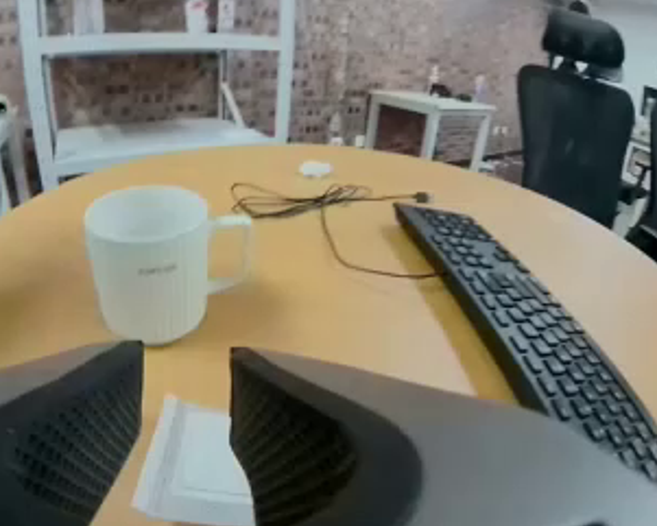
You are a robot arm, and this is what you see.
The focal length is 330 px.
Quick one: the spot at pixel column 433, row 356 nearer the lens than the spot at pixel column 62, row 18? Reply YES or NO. YES
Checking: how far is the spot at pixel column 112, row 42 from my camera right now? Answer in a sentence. It's about 66 cm away.
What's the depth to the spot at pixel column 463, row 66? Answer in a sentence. The camera is 267 cm from the spot at pixel column 463, row 66.
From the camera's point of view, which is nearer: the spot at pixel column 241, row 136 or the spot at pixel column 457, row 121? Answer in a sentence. The spot at pixel column 241, row 136 is closer to the camera.
